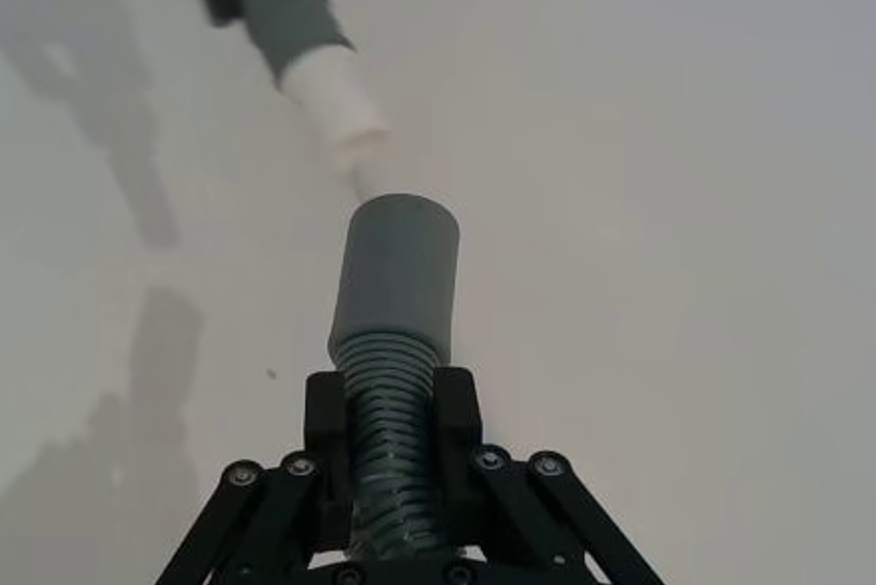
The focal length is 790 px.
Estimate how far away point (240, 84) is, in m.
0.407
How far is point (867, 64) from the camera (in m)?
0.377
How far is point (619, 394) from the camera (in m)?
0.412
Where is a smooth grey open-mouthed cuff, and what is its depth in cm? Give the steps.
Position in the image: (400, 278)
Edge pixels: (341, 273), (454, 281)
Apparent size = sqrt((454 - 341)^2 + (281 - 273)^2) = 113 px
Real size ≈ 2.5 cm
Depth = focal length * real size / apparent size = 790 * 2.5 / 113 = 17.5 cm
